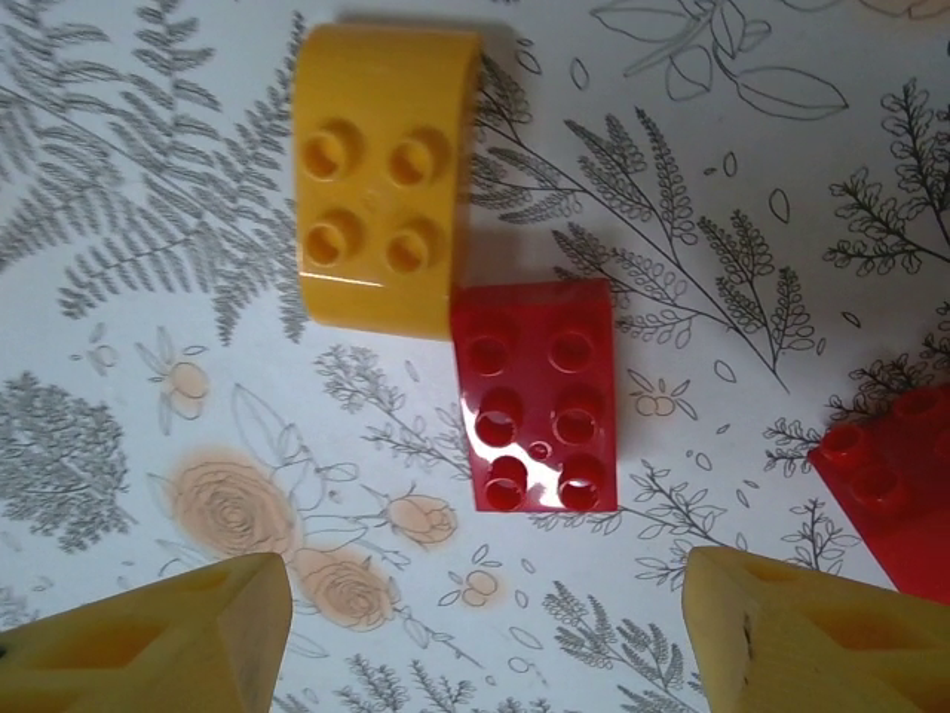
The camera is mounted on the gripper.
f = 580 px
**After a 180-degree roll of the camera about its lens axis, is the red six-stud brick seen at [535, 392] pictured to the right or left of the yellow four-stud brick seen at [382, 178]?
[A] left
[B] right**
A

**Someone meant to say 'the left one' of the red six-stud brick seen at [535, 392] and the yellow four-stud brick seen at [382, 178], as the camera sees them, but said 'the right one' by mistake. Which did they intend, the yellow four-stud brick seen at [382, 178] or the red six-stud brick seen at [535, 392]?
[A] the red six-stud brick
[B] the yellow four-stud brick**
B

